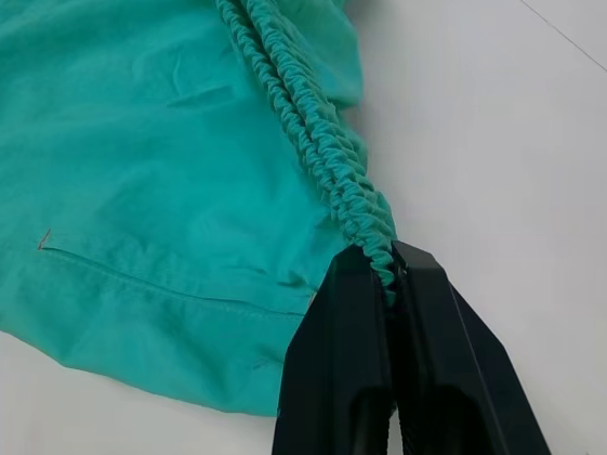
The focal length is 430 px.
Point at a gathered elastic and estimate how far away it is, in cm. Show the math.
Location: (318, 140)
Edge pixels: (284, 132), (333, 105)
Span in pixels = sqrt((333 - 284)^2 + (132 - 105)^2) = 56 px
Real span: about 1.3 cm
Depth = focal length * real span / span in pixels = 430 * 1.3 / 56 = 10.0 cm
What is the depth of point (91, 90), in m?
0.18
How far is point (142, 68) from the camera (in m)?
0.18
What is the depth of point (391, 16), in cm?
24.7
